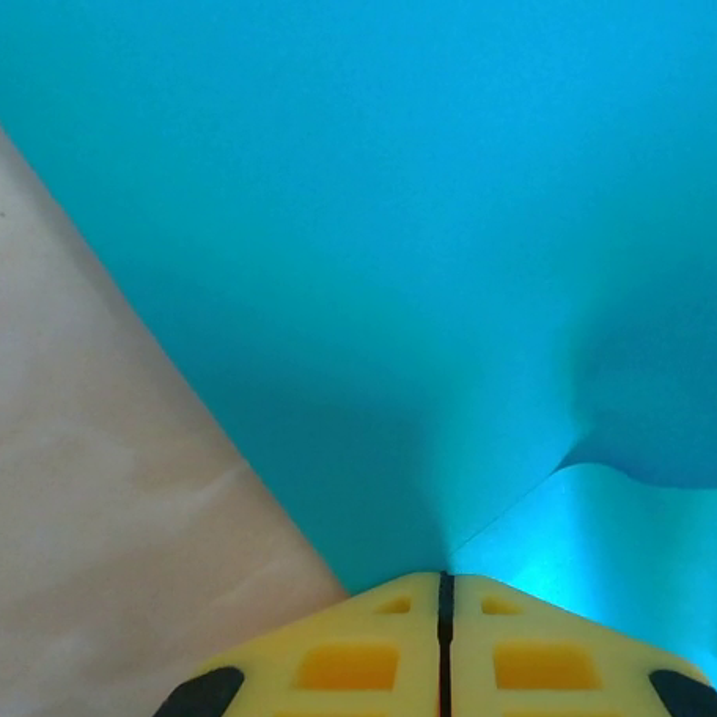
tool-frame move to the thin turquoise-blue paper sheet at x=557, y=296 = 1.6 centimetres to the right, then 4.4 centimetres up, then 1.6 centimetres forward.
